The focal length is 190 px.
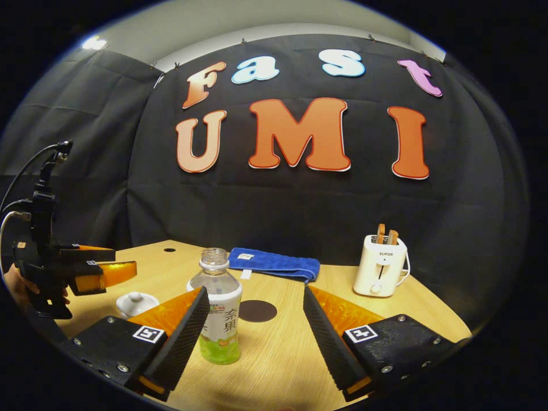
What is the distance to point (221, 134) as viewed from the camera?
2.131 ft

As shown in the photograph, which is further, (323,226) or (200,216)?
(200,216)

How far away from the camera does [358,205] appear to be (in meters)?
0.53

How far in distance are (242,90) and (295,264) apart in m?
0.78

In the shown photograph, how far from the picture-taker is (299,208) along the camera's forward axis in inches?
23.31

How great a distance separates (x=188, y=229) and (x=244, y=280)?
0.40m

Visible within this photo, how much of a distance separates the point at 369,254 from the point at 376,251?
1.9 cm

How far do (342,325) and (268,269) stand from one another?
1.506ft

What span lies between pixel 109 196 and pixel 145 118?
56.9 cm

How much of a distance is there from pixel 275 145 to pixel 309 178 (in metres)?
0.17

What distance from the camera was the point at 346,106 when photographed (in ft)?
1.63

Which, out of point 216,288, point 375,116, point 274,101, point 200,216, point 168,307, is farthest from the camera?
point 200,216

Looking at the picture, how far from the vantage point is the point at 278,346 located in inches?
8.52

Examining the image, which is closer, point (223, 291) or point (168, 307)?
point (168, 307)

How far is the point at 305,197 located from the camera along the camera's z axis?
0.58 metres

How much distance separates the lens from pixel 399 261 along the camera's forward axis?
1.109 feet

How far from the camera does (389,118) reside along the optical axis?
457 mm

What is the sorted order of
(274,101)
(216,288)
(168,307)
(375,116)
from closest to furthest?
(168,307) → (216,288) → (375,116) → (274,101)

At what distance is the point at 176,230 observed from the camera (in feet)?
2.45

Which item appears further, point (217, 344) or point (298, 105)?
point (298, 105)

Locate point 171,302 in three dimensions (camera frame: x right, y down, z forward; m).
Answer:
(-0.071, 0.079, 0.099)

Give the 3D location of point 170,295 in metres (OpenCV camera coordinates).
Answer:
(-0.236, 0.239, 0.334)

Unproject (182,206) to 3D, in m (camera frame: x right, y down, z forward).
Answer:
(-0.388, 0.002, 0.721)
